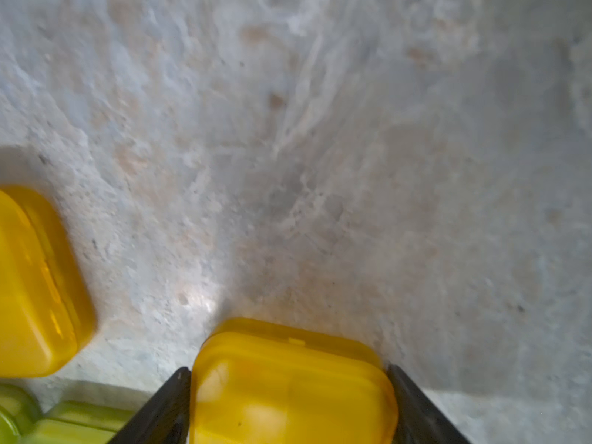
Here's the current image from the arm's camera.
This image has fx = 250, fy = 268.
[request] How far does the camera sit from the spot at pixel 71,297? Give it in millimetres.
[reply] 96 millimetres from the camera.
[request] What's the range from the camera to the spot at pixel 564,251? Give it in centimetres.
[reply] Somewhere near 8.1 centimetres.
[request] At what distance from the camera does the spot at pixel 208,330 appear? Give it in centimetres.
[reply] It's about 10.1 centimetres away.
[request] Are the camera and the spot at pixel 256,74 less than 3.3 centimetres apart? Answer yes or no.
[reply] No.
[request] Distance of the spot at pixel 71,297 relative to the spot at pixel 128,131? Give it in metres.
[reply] Around 0.067 metres.
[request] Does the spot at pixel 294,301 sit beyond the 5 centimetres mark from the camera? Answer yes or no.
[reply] Yes.
